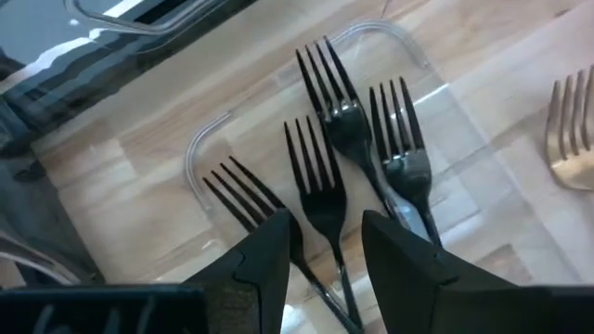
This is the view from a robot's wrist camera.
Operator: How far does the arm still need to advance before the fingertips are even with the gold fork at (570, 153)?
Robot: 50 millimeters
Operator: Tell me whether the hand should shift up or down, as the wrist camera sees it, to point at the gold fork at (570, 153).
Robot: up
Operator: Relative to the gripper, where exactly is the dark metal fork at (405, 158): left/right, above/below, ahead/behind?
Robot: right 44 millimeters, up 8 millimeters, forward 52 millimeters
